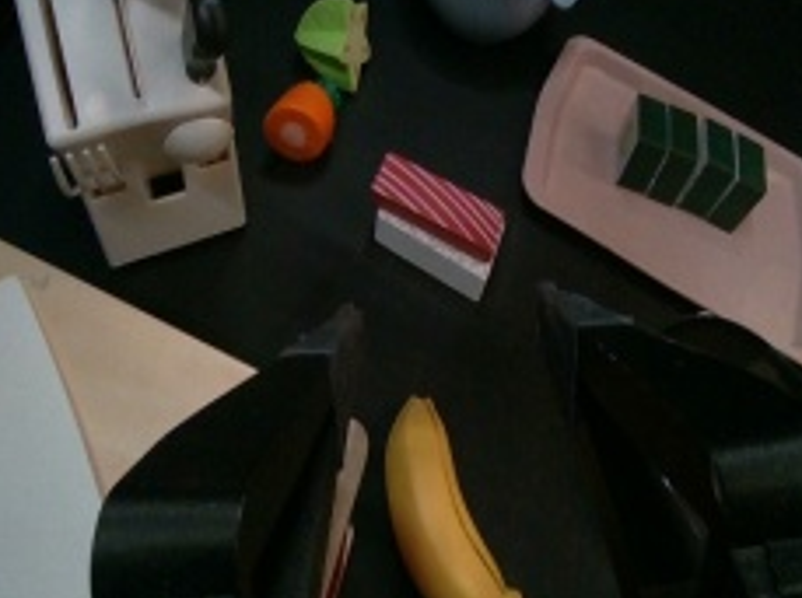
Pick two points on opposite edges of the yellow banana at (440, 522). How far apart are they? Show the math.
Physical size ≈ 3.4 cm
Edge pixels: (398, 541), (468, 510)
Apparent size = sqrt((468 - 398)^2 + (541 - 510)^2) = 77 px
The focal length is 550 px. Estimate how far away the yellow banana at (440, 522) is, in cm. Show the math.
Distance from the camera = focal length * physical size / apparent size = 550 * 3.4 / 77 = 24.3 cm
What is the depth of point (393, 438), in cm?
26.6
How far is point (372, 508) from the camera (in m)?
0.273
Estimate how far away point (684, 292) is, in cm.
35.9
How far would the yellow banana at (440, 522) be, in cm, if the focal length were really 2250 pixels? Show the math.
Distance from the camera = focal length * physical size / apparent size = 2250 * 3.4 / 77 = 99.4 cm
